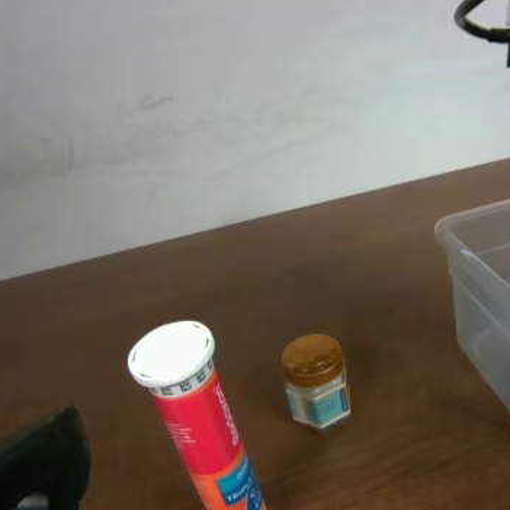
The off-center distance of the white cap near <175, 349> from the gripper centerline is 5.4 centimeters to the left.
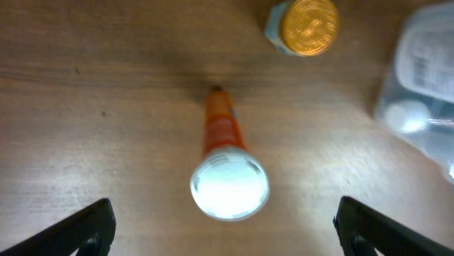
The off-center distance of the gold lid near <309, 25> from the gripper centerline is 5.8 centimeters to the right.
